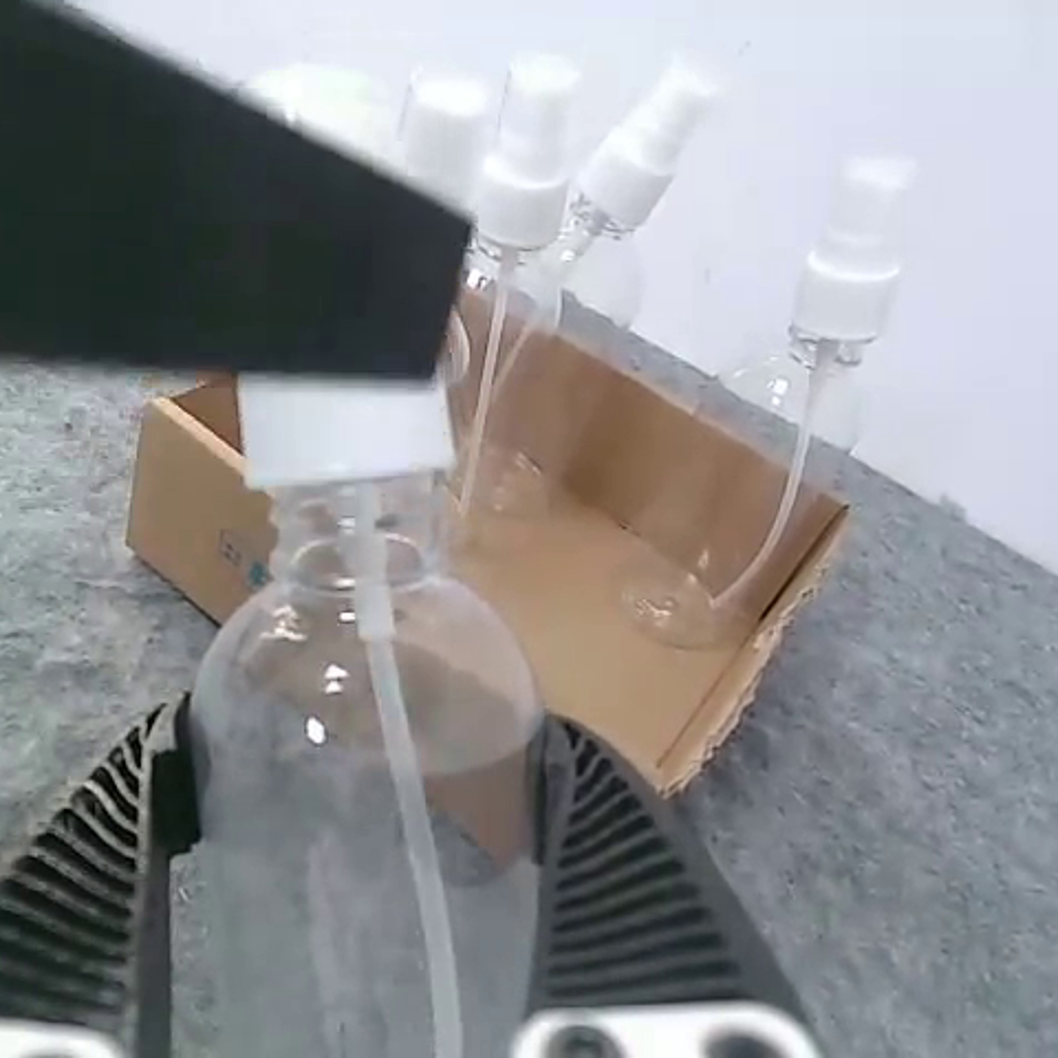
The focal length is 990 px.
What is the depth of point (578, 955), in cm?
8.9
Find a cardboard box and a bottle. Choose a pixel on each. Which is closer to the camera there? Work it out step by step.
Cardboard box: at (664, 704), depth ≈ 30.0 cm
Bottle: at (704, 596), depth ≈ 33.9 cm
Comparison: 30.0 < 33.9
Closer: cardboard box
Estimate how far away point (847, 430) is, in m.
0.288
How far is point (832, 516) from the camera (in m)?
0.309
